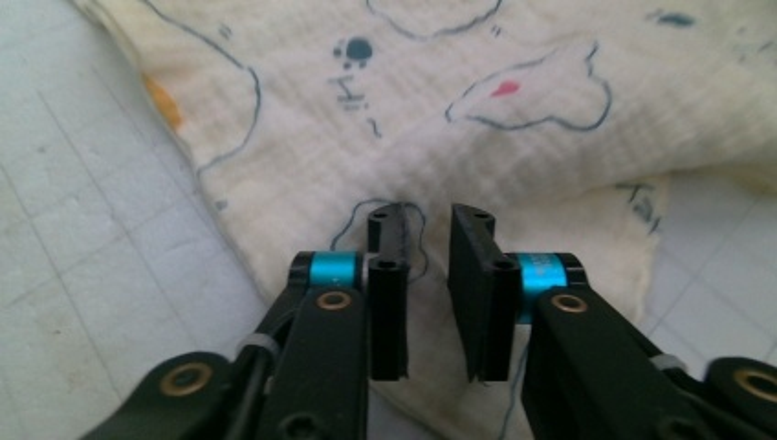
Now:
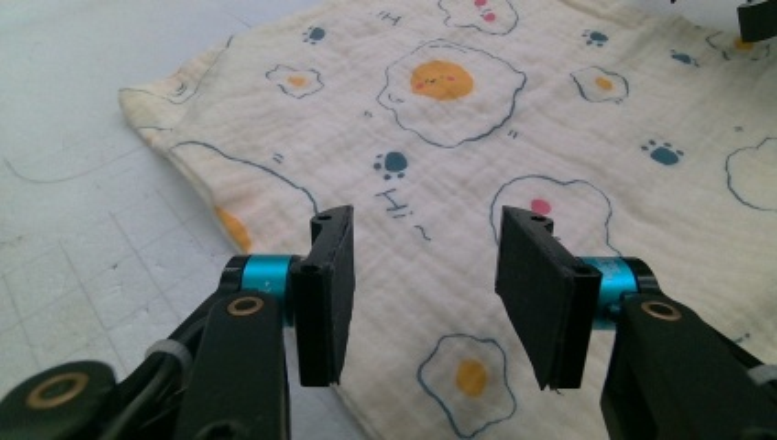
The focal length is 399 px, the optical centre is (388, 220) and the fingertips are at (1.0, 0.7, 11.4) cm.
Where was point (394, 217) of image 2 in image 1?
[347, 109]
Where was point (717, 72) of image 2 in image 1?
out of view
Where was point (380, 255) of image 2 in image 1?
[322, 147]
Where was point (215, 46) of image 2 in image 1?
out of view
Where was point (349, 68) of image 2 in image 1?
out of view
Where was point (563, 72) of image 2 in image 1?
out of view
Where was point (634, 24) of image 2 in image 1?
out of view
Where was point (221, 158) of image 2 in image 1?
[155, 16]
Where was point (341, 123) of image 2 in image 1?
[305, 2]
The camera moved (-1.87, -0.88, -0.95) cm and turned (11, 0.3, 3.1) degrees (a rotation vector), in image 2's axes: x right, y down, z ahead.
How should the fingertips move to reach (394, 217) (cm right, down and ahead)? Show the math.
Match in image 1: (347, 109)
Lens distortion: small
With the camera's turn undone = (347, 109) rotated by (-11, -0.3, -3.1) degrees = (343, 191)
Parallax in x = 343 - 394 = -51 px
Pixels from centre = 343 - 388 = -45 px
Depth = (focal length * move right - pixels from centre * move ahead) / parallax = (399 * (-1.87) - (-45) * (-0.95)) / (-51) = (-746.13 - 42.75) / (-51) = -788.88 / (-51) = 15.5 cm
Right of the camera = (x - centre x) * depth / focal length = (394 - 388) * 15.5 / 399 = 0.2 cm
Down from the camera = (y - centre y) * depth / focal length = (217 - 220) * 15.5 / 399 = -0.1 cm
Offset = (right, down, depth) - fingertips = (0.2, -0.1, 15.5) - (1.0, 0.7, 11.4) = (-0.8, -0.8, 4.1) cm
Would closing now pinch that exact spot? no
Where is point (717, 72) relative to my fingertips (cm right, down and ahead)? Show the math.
Match in image 1: out of view, so can't triangulate
Depth by eye ~ 21.7 cm
Right of the camera ~ 18.1 cm
Down from the camera ~ -8.1 cm
Offset = (right, down, depth) - fingertips = (18.1, -8.1, 21.7) - (1.0, 0.7, 11.4) = (17.1, -8.8, 10.3) cm
Would closing now pinch that exact spot? no
